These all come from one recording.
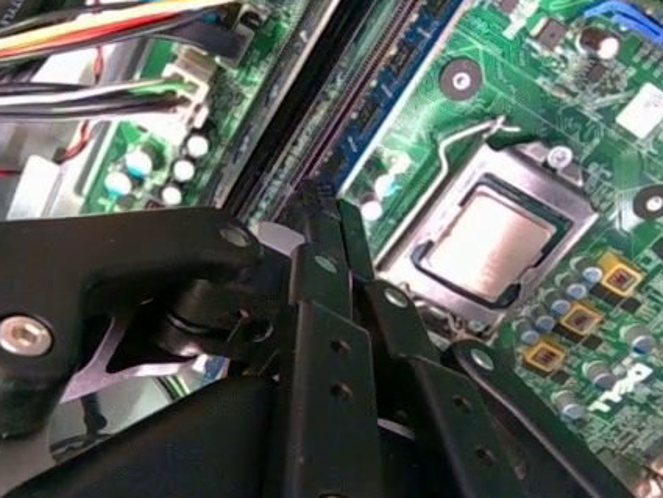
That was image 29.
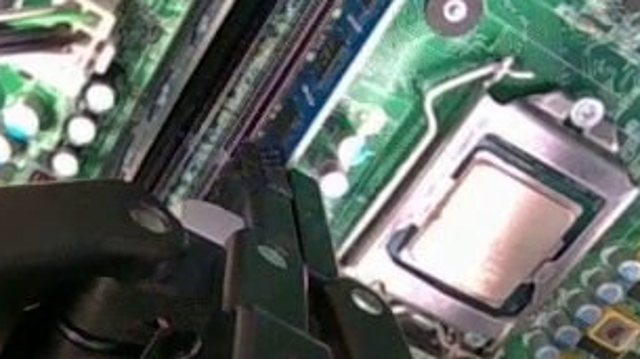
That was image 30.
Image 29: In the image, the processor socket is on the right.
